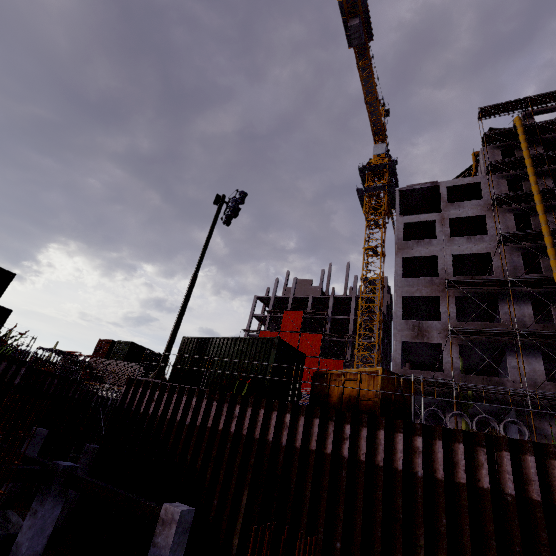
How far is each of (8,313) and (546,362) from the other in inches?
1493

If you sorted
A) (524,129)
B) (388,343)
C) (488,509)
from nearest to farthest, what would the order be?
(488,509) < (524,129) < (388,343)

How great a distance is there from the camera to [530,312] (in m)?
23.2

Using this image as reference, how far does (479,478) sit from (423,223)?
2717 cm

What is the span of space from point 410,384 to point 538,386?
15389 mm

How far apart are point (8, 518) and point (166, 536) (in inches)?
511

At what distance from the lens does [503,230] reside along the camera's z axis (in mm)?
26854

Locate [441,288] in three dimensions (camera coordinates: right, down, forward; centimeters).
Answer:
(1361, 85, 2665)

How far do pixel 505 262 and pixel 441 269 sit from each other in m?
4.66

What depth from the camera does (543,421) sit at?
20181mm

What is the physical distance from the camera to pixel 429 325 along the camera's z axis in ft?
84.1

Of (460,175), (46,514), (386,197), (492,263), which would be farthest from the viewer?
(386,197)

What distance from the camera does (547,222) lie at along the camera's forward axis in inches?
922

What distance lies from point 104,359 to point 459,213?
123ft

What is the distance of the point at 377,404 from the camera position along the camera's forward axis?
10.8 metres

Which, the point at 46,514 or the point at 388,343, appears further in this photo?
the point at 388,343

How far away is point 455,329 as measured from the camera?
23387mm

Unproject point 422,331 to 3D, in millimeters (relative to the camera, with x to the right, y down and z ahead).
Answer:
(11512, 4238, 25647)

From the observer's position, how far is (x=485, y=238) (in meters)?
27.2

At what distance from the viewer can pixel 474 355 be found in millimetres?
26952

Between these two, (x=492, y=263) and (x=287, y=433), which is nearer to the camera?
(x=287, y=433)

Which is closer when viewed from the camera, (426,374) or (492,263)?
(426,374)

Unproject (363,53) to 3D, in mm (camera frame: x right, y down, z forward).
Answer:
(11858, -31170, 43206)
